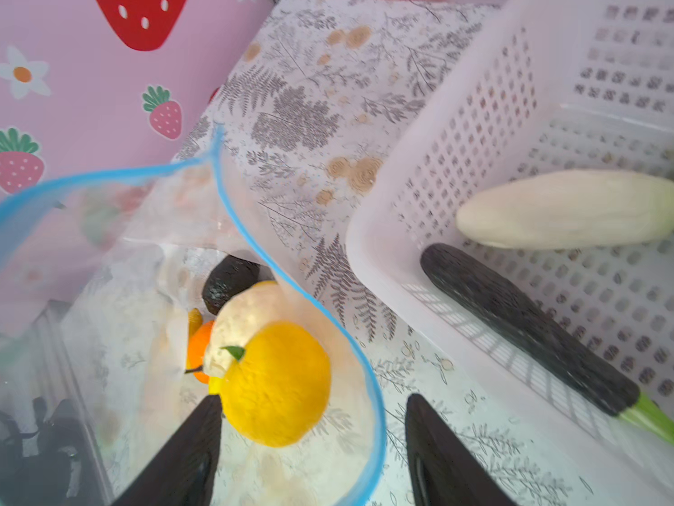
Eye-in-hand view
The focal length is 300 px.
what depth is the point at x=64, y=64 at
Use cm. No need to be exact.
The picture puts the point at x=64, y=64 at a depth of 41 cm.
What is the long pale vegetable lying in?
the white perforated basket
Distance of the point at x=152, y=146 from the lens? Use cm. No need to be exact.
The picture puts the point at x=152, y=146 at a depth of 56 cm.
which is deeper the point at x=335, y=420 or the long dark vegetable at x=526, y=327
Seen from the camera, of the point at x=335, y=420 and the long dark vegetable at x=526, y=327 the further one is the point at x=335, y=420.
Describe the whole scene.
A clear bag with a blue rim stands open on a patterned tablecloth, holding several pieces of fruit or vegetables, including a round yellow-orange one with a green leaf. To the right is a white perforated basket with a long dark vegetable and a thick pale one in it. Two black gripper fingers show at the bottom edge, and there is pink strawberry-patterned material at the upper left.
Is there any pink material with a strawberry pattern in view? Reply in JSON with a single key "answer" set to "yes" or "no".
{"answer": "yes"}
